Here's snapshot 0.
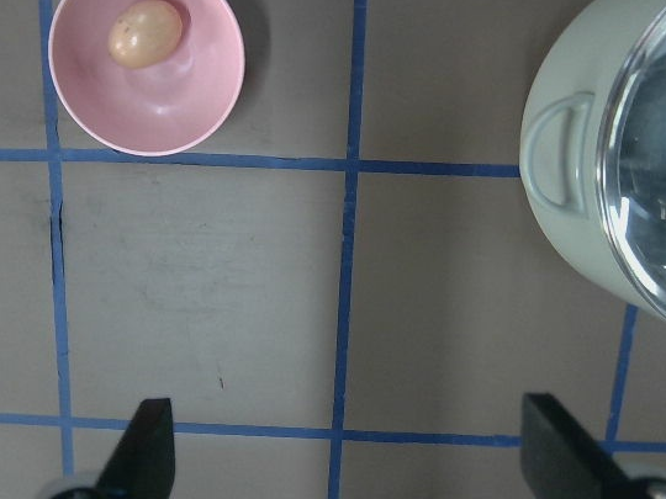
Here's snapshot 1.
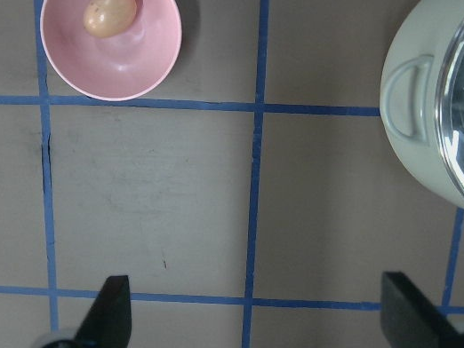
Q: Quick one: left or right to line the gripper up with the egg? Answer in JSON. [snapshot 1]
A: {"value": "left"}
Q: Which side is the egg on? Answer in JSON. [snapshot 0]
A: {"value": "left"}
